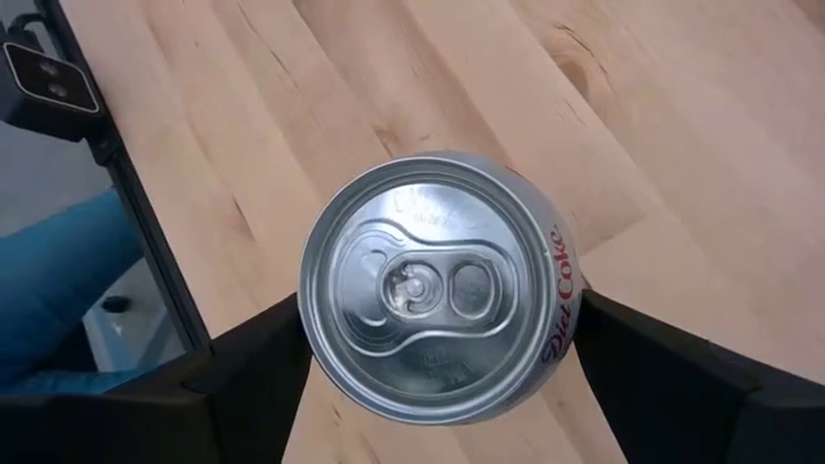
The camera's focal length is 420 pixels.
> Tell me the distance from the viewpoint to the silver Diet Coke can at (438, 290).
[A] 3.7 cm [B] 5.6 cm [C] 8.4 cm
C
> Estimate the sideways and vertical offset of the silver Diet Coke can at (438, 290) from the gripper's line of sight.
left 0.5 cm / up 1.6 cm
